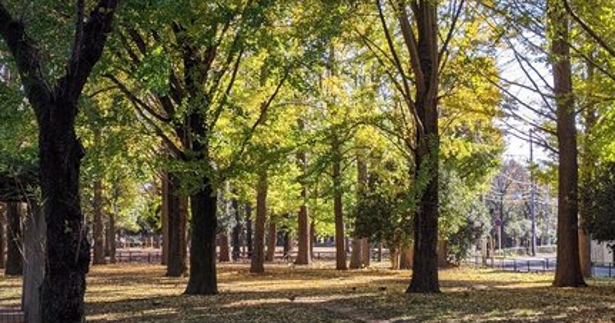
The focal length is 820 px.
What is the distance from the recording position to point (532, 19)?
18678 millimetres

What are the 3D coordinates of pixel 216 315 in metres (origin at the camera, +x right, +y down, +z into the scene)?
(-1.77, 2.96, 15.78)

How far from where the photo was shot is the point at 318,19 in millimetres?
15868

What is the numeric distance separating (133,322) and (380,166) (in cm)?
1969

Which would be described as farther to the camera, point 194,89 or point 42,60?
point 194,89

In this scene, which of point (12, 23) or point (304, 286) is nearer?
point (12, 23)

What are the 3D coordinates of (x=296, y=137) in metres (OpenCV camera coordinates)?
(-0.30, -0.60, 20.81)

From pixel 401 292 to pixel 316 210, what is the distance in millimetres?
24224

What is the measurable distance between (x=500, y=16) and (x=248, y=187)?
13982mm

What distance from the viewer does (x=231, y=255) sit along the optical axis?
6532 cm

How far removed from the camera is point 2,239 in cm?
3896

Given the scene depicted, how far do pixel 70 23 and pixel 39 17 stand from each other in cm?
63

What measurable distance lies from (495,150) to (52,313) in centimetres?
1888

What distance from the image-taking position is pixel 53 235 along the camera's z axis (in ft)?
27.8

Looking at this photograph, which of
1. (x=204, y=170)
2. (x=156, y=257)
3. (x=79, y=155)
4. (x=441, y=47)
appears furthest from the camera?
(x=156, y=257)

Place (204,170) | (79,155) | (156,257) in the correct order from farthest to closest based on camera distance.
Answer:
(156,257), (204,170), (79,155)

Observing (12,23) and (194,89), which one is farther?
(194,89)

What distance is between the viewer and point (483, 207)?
46.6m

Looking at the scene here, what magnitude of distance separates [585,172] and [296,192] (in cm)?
1362

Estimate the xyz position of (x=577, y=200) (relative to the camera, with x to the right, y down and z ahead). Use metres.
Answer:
(7.85, 1.15, 24.81)

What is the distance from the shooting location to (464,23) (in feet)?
74.3

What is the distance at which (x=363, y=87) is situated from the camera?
26.4m

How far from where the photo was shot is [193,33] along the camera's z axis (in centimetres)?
1703
